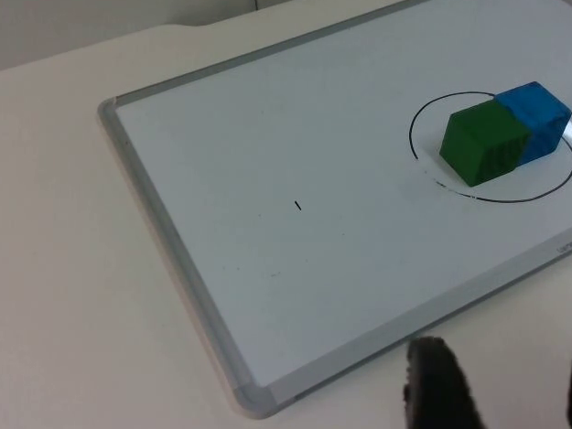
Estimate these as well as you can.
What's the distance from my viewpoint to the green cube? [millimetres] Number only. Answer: 480
